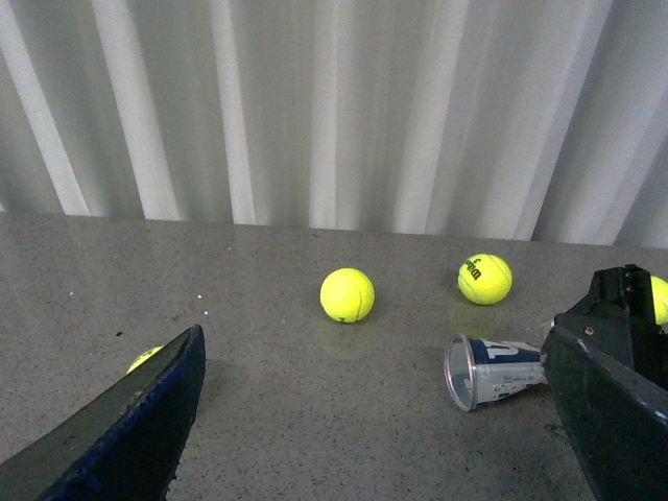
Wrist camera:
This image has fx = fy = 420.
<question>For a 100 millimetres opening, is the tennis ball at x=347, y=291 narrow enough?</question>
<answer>Yes</answer>
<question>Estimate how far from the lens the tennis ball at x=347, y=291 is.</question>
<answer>498 millimetres</answer>
